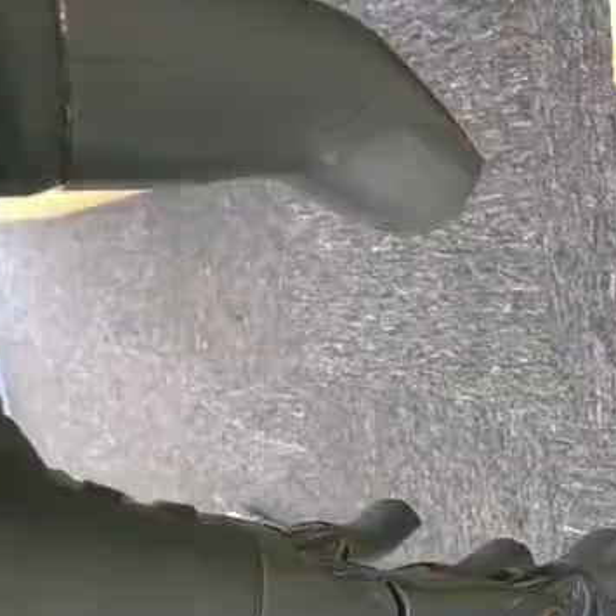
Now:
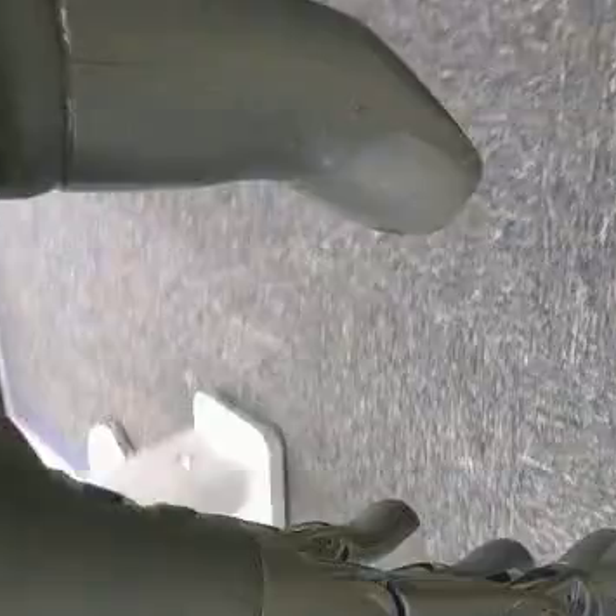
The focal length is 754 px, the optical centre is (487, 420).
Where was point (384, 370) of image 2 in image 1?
[411, 461]
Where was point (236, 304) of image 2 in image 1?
[258, 419]
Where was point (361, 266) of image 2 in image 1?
[376, 361]
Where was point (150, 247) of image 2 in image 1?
[168, 377]
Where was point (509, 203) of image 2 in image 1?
[514, 277]
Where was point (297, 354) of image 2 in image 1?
[322, 459]
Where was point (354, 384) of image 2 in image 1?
[383, 479]
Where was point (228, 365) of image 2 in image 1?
[255, 480]
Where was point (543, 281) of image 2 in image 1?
[559, 347]
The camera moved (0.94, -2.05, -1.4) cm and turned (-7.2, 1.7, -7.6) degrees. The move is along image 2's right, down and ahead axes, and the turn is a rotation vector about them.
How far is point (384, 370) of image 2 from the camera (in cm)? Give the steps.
Same point in image 1: (411, 461)
Lens distortion: small
Without the rotation = (411, 461) rotated by (7.2, -1.7, 7.6) degrees = (390, 354)
Shift in y = 354 - 370 = -16 px
Pixels from centre = 354 - 420 = -66 px
Depth = (focal length × move down - pixels from centre × move ahead) / shift = (754 × (-2.05) - (-66) × (-1.4)) / (-16) = (-1545.7 - 92.4) / (-16) = -1638.1 / (-16) = 102.4 cm
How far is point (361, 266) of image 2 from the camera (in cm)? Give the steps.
Same point in image 1: (376, 361)
Lens distortion: small
Without the rotation = (376, 361) rotated by (7.2, -1.7, 7.6) degrees = (366, 248)
Shift in y = 248 - 266 = -18 px
Pixels from centre = 248 - 420 = -172 px
Depth = (focal length × move down - pixels from centre × move ahead) / shift = (754 × (-2.05) - (-172) × (-1.4)) / (-18) = (-1545.7 - 240.8) / (-18) = -1786.5 / (-18) = 99.2 cm
